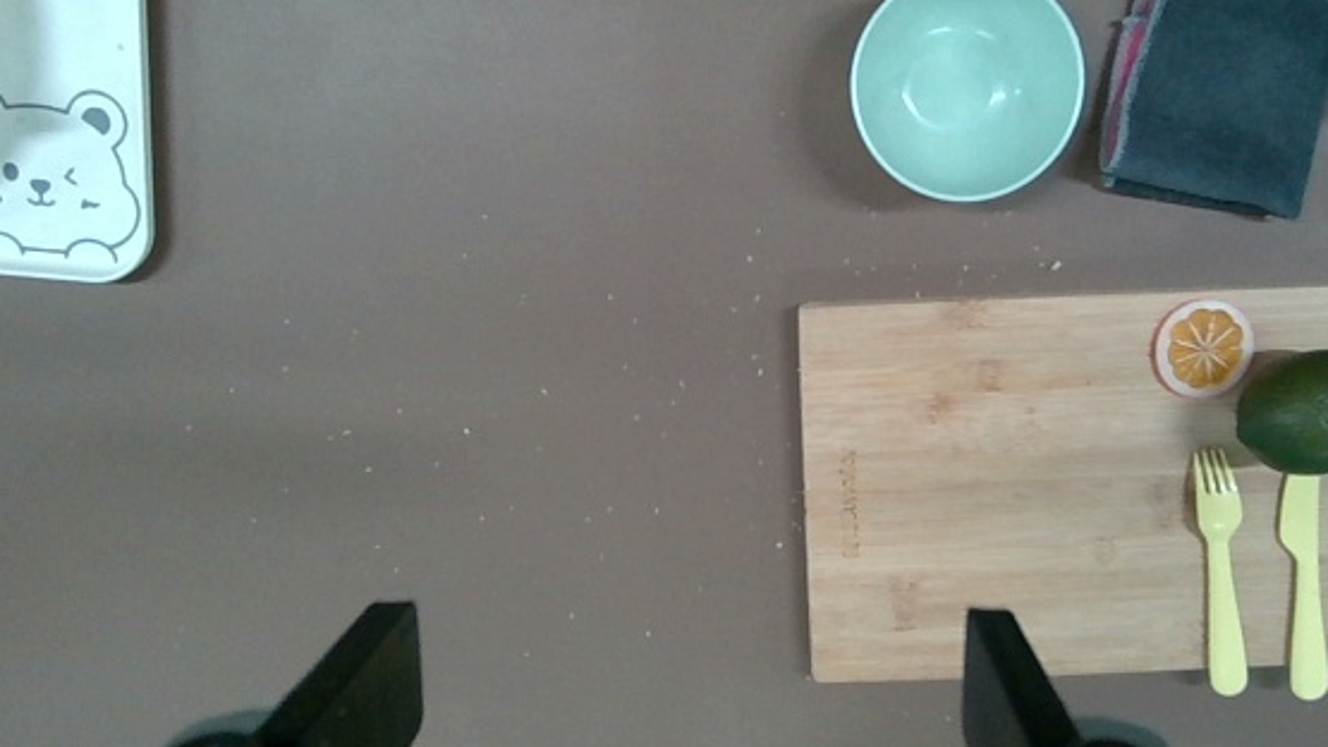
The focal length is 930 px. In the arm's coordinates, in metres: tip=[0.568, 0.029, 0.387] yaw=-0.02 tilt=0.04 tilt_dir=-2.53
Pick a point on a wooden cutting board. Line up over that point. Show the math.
Wooden cutting board: at (998, 446)
Going straight down, the gripper lands at: (756, 304)
Gap right in the image ~ 0.142 m
Gap up in the image ~ -0.084 m
Image right, in the arm's axes = (cos(yaw), sin(yaw)) = (cos(-0.02), sin(-0.02)) = (1.000, -0.020)
Image up, in the arm's axes = (-sin(yaw), cos(yaw)) = (0.020, 1.000)
Move = gap right * image right + gap up * image up = 0.142 * (1.000, -0.020) + (-0.084) * (0.020, 1.000) = (0.140, -0.087) m
Goal = tip + move = (0.568, 0.029) + (0.140, -0.087) = (0.708, -0.058) m
Distance to move = sqrt(0.140**2 + (-0.087)**2) = 0.165 m
Lined up to begin with (within 0.02 m)? 0.165 >= 0.02, so no
